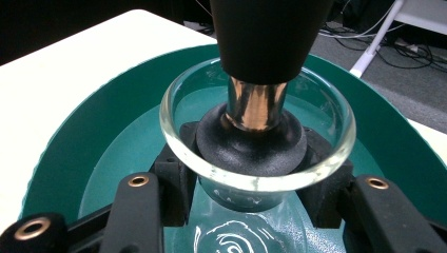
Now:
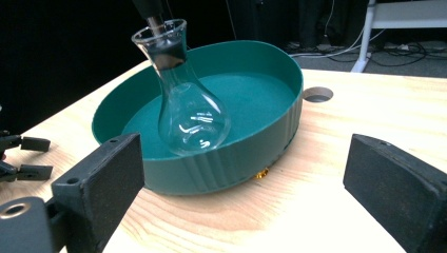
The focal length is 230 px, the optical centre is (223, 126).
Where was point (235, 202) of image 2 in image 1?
out of view
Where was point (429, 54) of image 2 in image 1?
[434, 62]
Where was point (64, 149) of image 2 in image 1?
out of view
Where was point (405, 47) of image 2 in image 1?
[414, 49]
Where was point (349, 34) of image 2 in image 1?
[365, 17]
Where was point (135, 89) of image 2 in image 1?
[119, 98]
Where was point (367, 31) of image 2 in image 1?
[389, 21]
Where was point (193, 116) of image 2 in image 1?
out of view
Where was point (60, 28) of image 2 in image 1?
out of view
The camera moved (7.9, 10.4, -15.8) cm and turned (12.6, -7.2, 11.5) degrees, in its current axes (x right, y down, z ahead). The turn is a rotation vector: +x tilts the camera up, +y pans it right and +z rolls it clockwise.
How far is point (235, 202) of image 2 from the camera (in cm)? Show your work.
In image 1: out of view, so can't triangulate
Depth ≈ 25.7 cm
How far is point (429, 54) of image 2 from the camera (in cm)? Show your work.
In image 1: (434, 62)
Lens distortion: small
Corrected for the turn = (434, 62) rotated by (-12.6, 7.2, -11.5) degrees = (465, 63)
Parallax in x = 465 - 429 = 36 px
Pixels from centre = 465 - 223 = 242 px
Depth = (focal length × move right - pixels from centre × move ahead) / parallax = (230 × 7.9 - 242 × (-15.8)) / 36 = (1817 - (-3823.6)) / 36 = 5640.6 / 36 = 156.7 cm
